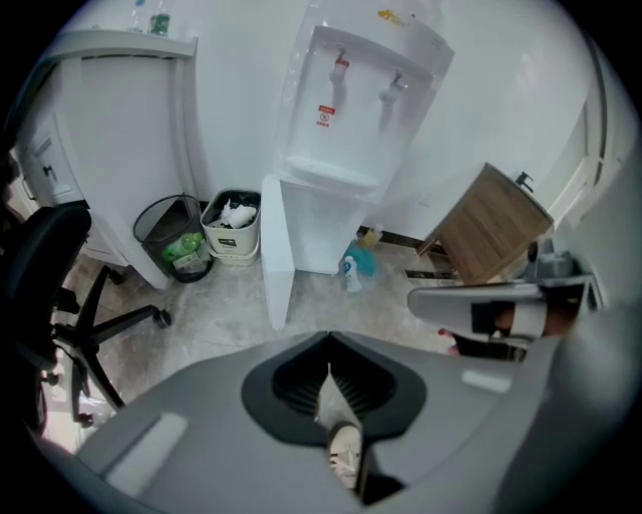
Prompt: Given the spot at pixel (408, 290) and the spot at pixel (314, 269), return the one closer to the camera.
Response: The spot at pixel (314, 269)

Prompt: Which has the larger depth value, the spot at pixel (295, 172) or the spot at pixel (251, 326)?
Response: The spot at pixel (251, 326)

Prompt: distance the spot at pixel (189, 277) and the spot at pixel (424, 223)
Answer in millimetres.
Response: About 1236 millimeters

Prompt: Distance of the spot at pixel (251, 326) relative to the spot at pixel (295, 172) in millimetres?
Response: About 501 millimeters

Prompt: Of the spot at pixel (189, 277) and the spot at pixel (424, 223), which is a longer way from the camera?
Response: The spot at pixel (424, 223)

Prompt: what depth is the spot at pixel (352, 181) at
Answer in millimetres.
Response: About 326 millimeters

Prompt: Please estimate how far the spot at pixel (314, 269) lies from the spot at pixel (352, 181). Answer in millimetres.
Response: About 405 millimeters

